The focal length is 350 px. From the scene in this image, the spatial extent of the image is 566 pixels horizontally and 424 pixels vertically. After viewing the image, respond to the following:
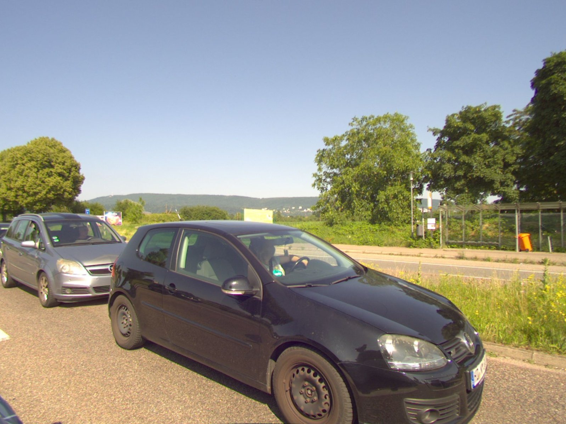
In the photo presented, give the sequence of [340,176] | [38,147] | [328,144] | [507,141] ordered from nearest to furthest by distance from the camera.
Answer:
[507,141] → [328,144] → [340,176] → [38,147]

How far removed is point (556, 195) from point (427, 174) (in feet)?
40.8

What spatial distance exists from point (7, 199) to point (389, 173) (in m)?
62.6

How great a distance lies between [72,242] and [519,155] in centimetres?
2816

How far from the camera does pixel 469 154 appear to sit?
27.0 meters

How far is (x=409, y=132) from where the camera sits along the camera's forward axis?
2855 centimetres

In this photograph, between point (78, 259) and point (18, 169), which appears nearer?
point (78, 259)

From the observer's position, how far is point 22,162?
58577 mm

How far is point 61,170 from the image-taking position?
6032 centimetres

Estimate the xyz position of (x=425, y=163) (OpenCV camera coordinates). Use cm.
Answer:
(1086, -362, 2775)

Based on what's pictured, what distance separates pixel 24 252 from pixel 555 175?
29404 millimetres

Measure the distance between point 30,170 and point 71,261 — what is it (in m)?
65.0

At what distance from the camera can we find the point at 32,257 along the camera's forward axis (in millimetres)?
6113

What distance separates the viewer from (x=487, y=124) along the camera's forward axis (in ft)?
89.2

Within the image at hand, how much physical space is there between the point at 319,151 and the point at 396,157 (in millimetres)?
8086

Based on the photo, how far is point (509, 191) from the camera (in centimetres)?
2596

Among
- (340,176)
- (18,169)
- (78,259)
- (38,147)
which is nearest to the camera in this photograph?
(78,259)

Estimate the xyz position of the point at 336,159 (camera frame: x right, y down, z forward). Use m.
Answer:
(4.55, -4.38, 30.77)

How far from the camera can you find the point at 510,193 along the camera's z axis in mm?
26026

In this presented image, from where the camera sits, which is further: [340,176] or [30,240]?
[340,176]

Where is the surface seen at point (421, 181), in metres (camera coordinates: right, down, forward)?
(12.10, -2.64, 31.71)

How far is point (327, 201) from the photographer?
101ft
